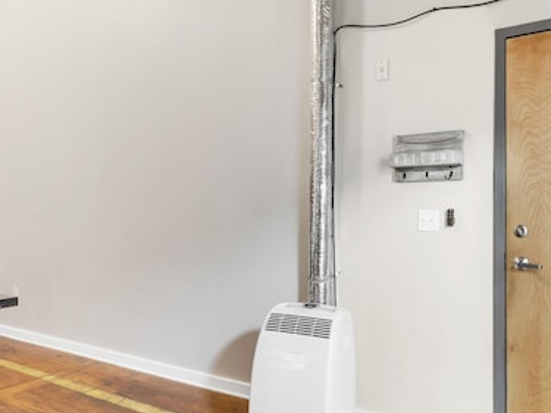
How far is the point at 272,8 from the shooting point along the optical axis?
3.02 m

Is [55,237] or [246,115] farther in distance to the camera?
[55,237]

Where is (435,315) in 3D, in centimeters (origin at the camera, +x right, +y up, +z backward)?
(85, -57, -232)

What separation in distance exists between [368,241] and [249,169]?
1.00 m

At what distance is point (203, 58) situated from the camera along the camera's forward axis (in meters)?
3.37

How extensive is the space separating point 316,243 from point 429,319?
723mm

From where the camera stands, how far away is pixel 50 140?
4.38 meters

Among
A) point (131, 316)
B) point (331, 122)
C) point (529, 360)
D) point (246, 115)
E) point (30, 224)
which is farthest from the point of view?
point (30, 224)

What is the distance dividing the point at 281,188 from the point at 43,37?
2932mm

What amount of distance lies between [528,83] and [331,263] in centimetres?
134

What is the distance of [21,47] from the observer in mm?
4683

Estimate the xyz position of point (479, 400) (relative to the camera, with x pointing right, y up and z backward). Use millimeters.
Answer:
(1027, -975, -2174)

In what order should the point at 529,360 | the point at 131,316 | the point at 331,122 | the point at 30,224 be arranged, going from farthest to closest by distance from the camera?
the point at 30,224 > the point at 131,316 > the point at 331,122 > the point at 529,360

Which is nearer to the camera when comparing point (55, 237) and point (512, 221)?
point (512, 221)

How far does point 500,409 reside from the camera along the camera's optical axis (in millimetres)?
2110

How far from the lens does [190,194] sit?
11.2ft

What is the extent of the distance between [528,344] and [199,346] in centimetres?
218

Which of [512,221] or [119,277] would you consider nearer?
[512,221]

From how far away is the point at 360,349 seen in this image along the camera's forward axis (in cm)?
259

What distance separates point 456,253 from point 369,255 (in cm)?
49

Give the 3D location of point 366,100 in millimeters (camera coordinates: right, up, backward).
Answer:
(523, 597, -2577)

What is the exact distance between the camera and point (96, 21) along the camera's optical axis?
406cm

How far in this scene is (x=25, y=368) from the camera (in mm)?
3785
